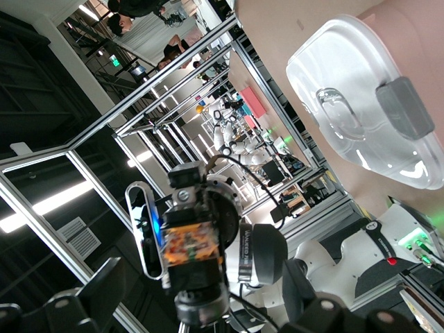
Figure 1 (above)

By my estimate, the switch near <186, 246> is 28.0cm from the camera.
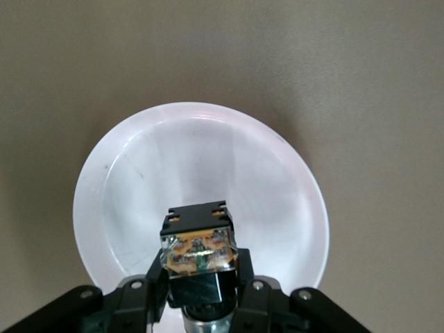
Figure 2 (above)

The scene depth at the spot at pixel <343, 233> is 19.3cm.
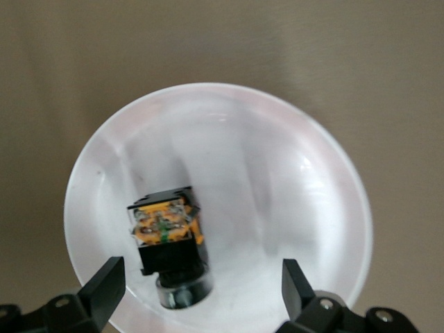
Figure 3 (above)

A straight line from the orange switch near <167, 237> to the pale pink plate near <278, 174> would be 7.4cm long.
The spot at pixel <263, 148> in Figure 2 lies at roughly 18.0cm from the camera.
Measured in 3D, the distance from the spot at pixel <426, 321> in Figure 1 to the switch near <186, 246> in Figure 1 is 186.9cm.
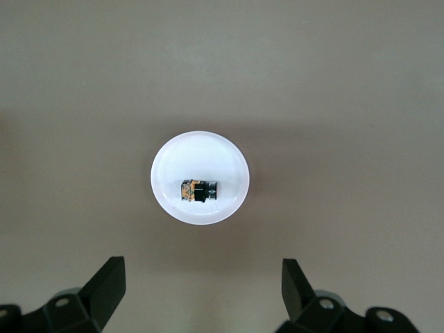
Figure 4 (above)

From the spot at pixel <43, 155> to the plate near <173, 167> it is 25.4cm.
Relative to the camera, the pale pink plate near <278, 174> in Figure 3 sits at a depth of 16.1cm.
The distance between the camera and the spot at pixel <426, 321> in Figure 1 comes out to 150.2cm.
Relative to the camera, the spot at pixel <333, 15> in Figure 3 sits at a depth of 14.6cm.
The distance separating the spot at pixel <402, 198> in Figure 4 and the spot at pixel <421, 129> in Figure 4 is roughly 13.7cm.
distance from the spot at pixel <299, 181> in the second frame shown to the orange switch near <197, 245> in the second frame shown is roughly 8.7cm
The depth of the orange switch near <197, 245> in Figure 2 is 12.6cm.
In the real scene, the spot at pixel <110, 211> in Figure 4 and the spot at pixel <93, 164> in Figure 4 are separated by 10.1cm, point to point.
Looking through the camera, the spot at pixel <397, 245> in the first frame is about 82.9cm away.
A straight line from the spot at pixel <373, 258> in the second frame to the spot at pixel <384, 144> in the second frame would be 8.3cm long.
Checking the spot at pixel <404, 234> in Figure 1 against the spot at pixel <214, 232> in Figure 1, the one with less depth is the spot at pixel <214, 232> in Figure 1.
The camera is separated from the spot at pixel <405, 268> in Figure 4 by 57.0cm.
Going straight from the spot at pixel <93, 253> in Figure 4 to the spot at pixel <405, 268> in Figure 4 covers 66.7cm.
